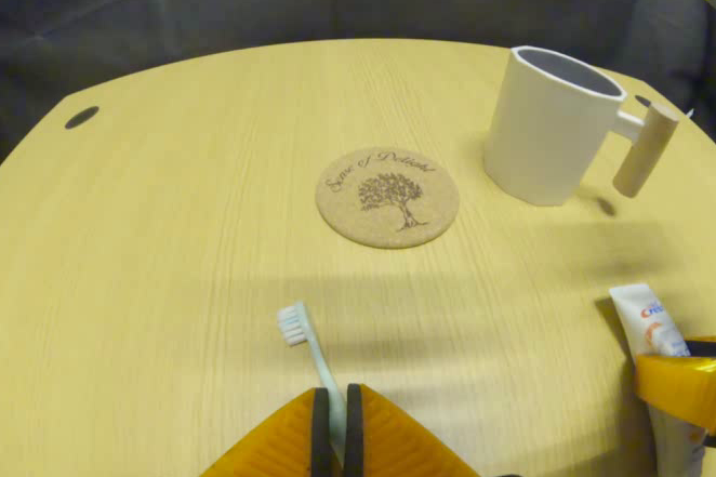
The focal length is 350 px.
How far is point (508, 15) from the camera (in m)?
0.45
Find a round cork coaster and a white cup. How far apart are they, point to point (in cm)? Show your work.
Round cork coaster: at (387, 193), depth ≈ 22.8 cm
White cup: at (560, 101), depth ≈ 15.4 cm
Offset across the image ≈ 11.4 cm
Depth offset = 22.8 − 15.4 = 7.4 cm
Total distance = √(offset across the image² + depth offset²) = √(11.4² + 7.4²) = 13.6 cm
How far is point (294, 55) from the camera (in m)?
0.40
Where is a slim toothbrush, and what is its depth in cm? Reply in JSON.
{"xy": [296, 328], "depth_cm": 17.6}
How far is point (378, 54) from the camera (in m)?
0.39
